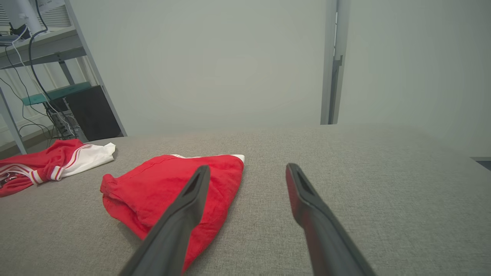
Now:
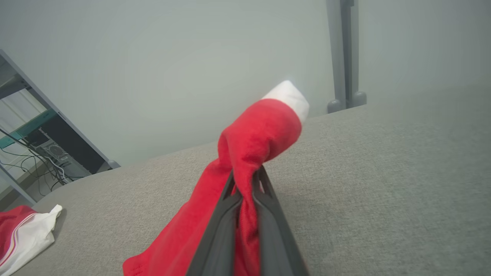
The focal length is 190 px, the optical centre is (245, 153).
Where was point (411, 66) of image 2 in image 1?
[375, 114]
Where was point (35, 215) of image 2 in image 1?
[92, 145]
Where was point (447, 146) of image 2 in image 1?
[366, 141]
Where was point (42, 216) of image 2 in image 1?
[98, 146]
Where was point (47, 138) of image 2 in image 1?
[67, 108]
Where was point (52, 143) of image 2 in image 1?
[69, 114]
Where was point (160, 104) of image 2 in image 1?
[189, 100]
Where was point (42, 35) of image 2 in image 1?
[117, 26]
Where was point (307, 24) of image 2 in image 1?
[309, 70]
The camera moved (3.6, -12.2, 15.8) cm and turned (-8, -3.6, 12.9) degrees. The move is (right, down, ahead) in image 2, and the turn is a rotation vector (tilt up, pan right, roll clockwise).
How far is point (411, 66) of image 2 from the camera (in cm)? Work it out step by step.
Same point in image 1: (375, 114)
Lens distortion: too large to triangulate
Depth ≈ 48.8 cm
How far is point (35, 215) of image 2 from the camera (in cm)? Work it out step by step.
Same point in image 1: (92, 145)
Lens distortion: too large to triangulate
Depth ≈ 33.8 cm
